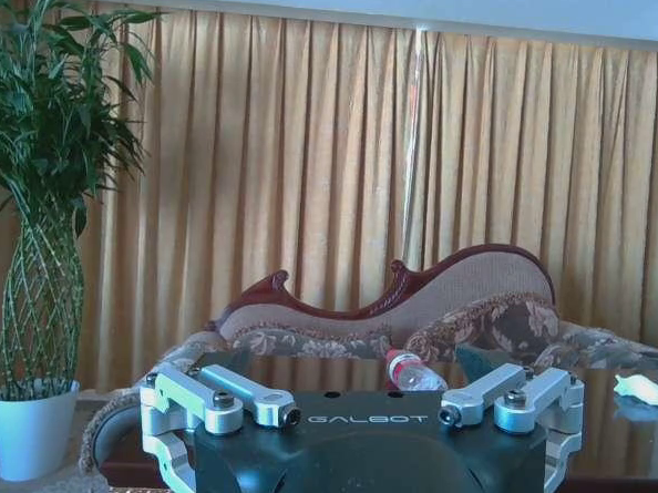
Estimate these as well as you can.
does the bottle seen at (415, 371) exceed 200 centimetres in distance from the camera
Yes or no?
No.
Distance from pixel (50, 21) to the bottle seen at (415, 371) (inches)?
114 inches.
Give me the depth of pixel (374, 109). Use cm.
265 centimetres.
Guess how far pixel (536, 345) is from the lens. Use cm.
183 centimetres.
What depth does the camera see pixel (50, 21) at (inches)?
98 inches.
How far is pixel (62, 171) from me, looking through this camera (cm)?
183 centimetres.
